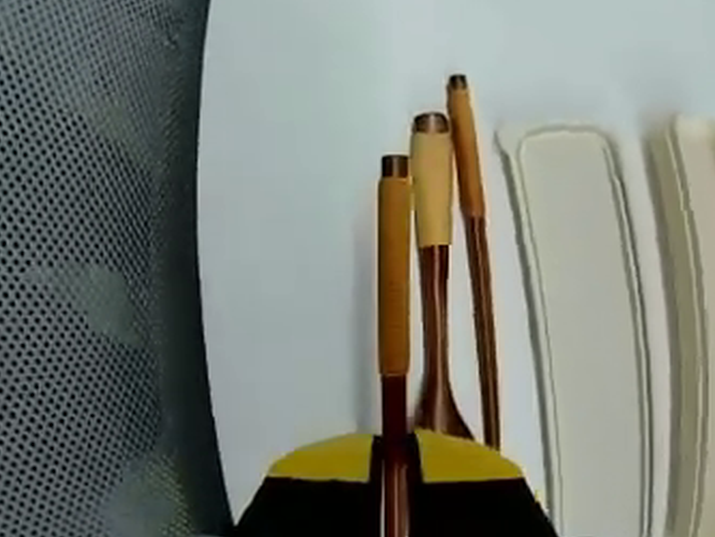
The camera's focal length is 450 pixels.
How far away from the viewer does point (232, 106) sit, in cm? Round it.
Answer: About 18 cm from the camera.
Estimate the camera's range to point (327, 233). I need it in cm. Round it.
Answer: It's roughly 18 cm from the lens.
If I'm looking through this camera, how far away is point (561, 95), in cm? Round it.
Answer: 18 cm, roughly.
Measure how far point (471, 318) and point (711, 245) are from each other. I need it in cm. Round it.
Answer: approx 13 cm
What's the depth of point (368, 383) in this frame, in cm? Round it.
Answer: Point (368, 383) sits about 17 cm away.
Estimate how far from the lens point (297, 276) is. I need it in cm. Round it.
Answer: About 18 cm.
